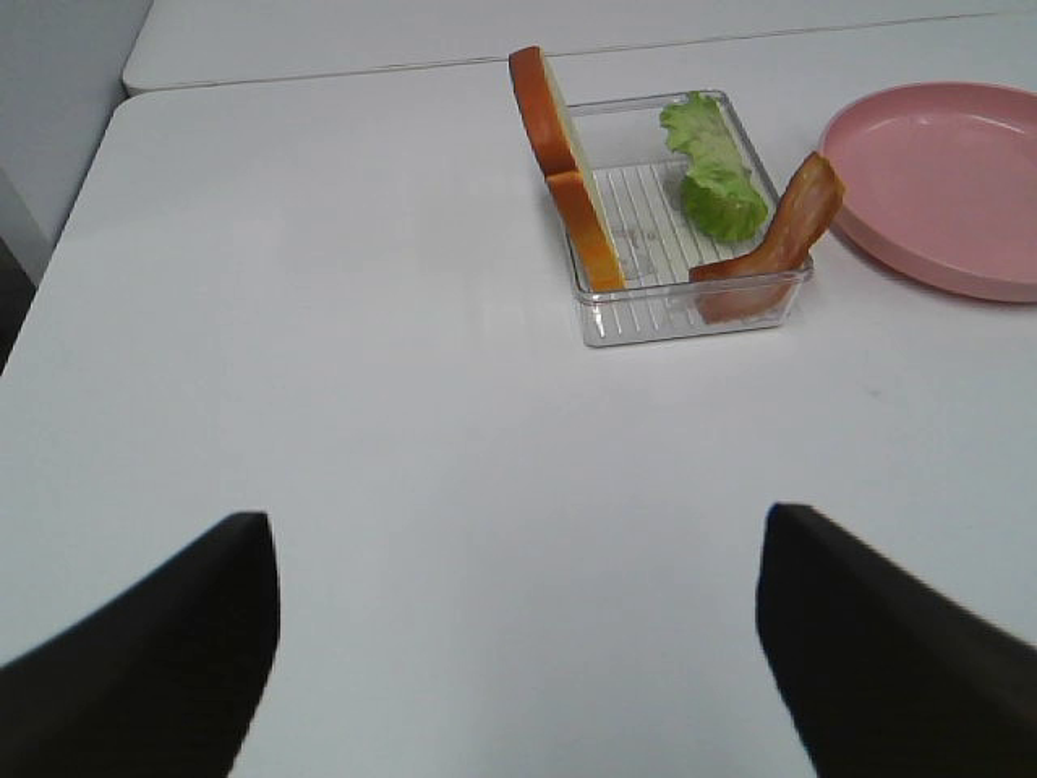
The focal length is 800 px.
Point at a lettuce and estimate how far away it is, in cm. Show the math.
Position in the image: (721, 201)
Edge pixels: (682, 183), (739, 156)
Span in the image = sqrt((739 - 682)^2 + (183 - 156)^2) = 63 px
Real span ≈ 4.2 cm
Distance = focal length * real span / span in the image = 800 * 4.2 / 63 = 53.3 cm
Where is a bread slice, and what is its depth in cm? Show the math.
Position in the image: (541, 106)
Edge pixels: (521, 51), (610, 289)
Span in the image = sqrt((610 - 521)^2 + (289 - 51)^2) = 254 px
Real span ≈ 14.5 cm
Distance = focal length * real span / span in the image = 800 * 14.5 / 254 = 45.7 cm
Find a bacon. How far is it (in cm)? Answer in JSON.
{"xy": [812, 201], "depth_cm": 44.1}
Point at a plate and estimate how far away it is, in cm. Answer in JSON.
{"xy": [934, 161], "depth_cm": 57.0}
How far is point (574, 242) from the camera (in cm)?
45.5
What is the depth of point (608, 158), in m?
0.587
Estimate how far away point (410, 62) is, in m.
0.700
